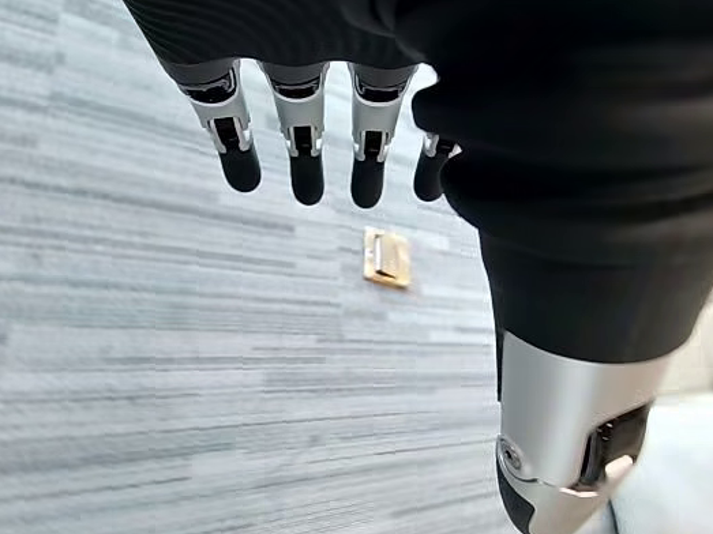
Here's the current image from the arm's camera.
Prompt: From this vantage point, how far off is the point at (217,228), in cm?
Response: It's 66.7cm away.

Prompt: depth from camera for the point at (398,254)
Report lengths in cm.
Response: Its depth is about 84.9cm.

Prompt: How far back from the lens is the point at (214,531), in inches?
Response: The point at (214,531) sits about 21.1in away.

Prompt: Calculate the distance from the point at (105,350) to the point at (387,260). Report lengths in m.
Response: The distance is about 0.500m.

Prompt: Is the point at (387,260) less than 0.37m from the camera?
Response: no

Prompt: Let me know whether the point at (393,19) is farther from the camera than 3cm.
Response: yes

